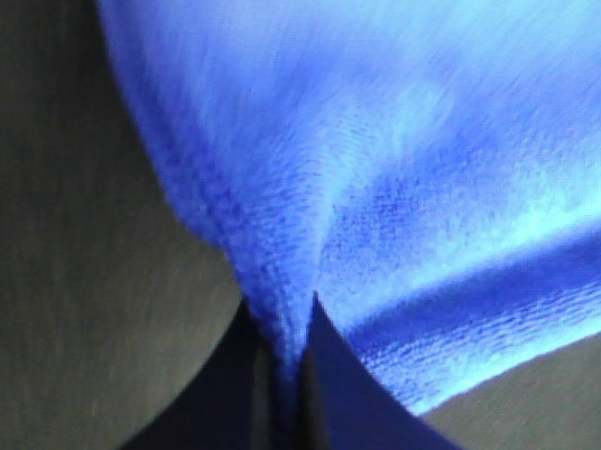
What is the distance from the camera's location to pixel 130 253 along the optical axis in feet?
0.495

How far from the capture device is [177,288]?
16.0 cm

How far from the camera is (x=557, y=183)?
189 millimetres

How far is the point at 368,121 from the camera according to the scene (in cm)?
15.8

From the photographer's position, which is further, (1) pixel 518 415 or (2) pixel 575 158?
(1) pixel 518 415

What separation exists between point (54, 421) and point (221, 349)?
0.313 ft

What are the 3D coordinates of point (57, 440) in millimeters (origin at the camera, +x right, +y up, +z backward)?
(-70, -62, -163)

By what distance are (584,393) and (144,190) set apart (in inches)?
8.52

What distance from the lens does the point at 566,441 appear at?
264 millimetres

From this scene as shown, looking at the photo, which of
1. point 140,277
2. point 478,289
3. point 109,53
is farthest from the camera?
point 478,289

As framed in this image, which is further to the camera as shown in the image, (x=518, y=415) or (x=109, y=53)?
(x=518, y=415)

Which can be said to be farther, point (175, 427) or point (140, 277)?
point (140, 277)

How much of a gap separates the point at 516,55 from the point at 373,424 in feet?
0.450

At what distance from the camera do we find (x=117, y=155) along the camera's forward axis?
0.458 ft

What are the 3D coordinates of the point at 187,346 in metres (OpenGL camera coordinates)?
(-0.034, -0.036, -0.169)

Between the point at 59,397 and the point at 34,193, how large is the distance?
6.1 centimetres

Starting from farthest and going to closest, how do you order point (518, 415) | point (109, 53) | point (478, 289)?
point (518, 415) > point (478, 289) > point (109, 53)

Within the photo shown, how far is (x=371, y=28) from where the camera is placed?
149mm

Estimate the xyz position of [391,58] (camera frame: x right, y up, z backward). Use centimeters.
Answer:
(2.6, 4.7, -15.5)

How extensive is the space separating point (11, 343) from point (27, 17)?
0.275 feet

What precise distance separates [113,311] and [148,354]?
1.8 cm

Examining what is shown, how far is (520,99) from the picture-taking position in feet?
0.578

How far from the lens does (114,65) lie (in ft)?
0.430
